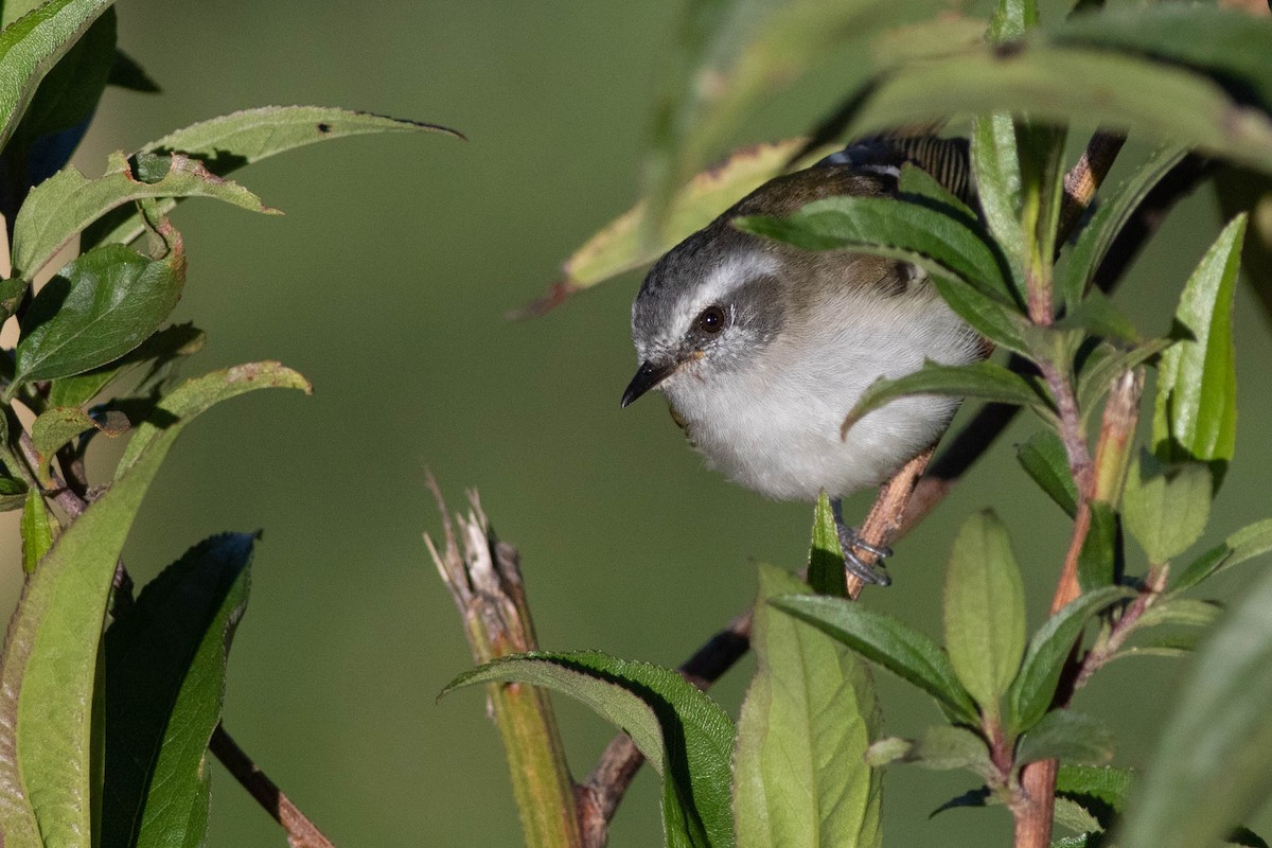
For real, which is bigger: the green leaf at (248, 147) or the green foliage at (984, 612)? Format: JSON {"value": "green leaf"}
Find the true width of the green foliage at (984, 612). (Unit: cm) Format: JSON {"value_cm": 1.1}
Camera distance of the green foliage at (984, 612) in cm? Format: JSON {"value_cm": 26.8}
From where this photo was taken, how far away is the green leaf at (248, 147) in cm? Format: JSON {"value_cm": 32.0}
